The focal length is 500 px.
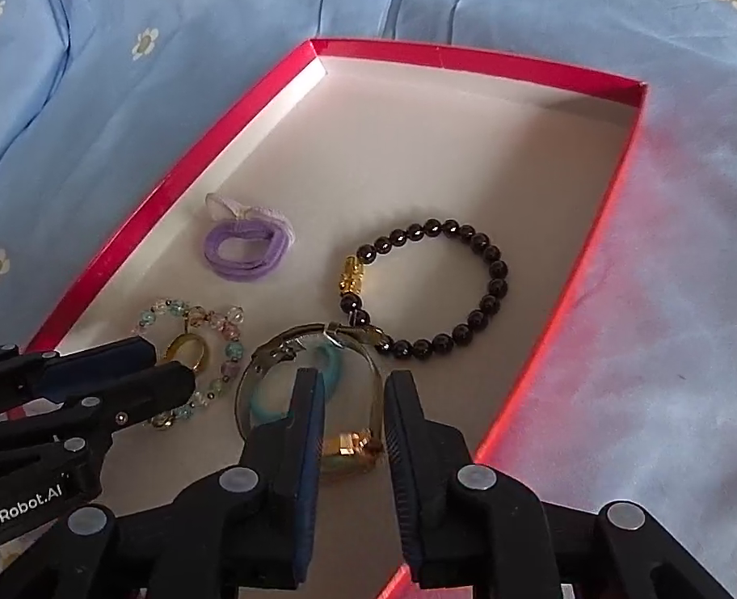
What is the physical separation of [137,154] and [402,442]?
352 millimetres

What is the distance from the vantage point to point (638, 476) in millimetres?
131

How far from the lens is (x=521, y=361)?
0.166m

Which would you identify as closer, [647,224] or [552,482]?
[552,482]

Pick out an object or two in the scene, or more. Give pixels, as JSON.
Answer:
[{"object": "brown-strap watch", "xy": [325, 411]}, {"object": "red-rimmed box", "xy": [566, 281]}]

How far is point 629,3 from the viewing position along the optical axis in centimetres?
23.1

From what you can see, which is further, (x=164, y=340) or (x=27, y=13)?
(x=27, y=13)

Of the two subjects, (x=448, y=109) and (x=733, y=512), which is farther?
(x=448, y=109)

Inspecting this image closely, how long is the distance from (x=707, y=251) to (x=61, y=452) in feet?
0.756

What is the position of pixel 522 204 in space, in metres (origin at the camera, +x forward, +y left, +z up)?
(0.201, -0.065, 0.039)

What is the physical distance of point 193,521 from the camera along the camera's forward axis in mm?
70

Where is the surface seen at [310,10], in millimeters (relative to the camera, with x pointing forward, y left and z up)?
(380, 49, 252)

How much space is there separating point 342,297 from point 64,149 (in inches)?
16.90

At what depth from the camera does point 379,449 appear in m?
0.161

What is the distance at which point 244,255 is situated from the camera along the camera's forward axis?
235 millimetres

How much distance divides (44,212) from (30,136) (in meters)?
0.249

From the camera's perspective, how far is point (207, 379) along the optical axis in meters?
0.205

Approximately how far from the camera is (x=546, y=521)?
71mm
